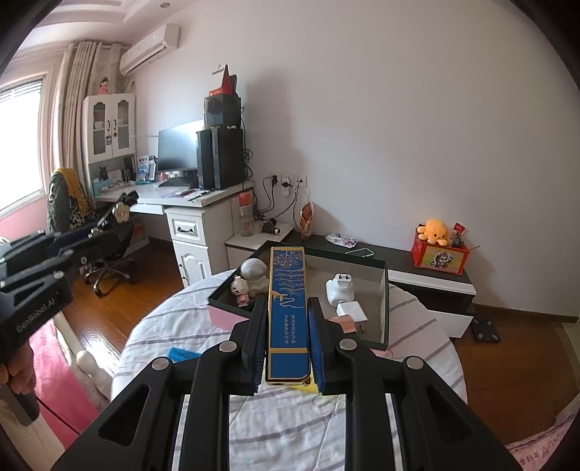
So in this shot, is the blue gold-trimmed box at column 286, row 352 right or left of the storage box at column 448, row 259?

left

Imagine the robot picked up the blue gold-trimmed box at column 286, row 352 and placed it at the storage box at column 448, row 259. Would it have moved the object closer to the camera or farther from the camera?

farther

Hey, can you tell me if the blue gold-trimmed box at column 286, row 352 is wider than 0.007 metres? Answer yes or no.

yes

